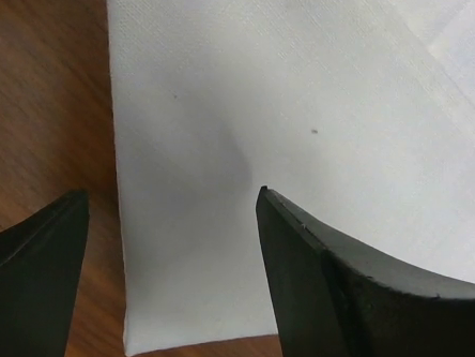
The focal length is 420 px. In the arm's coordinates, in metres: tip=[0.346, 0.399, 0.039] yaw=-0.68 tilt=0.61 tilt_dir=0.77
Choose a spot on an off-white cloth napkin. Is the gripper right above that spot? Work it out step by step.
Off-white cloth napkin: pixel (310, 31)
Where the gripper would land: (168, 177)
Gap right in the image ≈ 0.052 m
Gap up in the image ≈ 0.056 m
Image right, in the arm's axes = (cos(yaw), sin(yaw)) = (cos(-0.68), sin(-0.68)) = (0.778, -0.629)
Image up, in the arm's axes = (-sin(yaw), cos(yaw)) = (0.629, 0.778)
Move = gap right × image right + gap up × image up = 0.052 × (0.778, -0.629) + 0.056 × (0.629, 0.778) = (0.076, 0.011) m
New position = tip + move = (0.346, 0.399) + (0.076, 0.011) = (0.422, 0.410) m
Length of the move = √(0.076² + 0.011²) = 0.077 m
Lined up (within 0.02 m)? 0.077 ≥ 0.02, so no
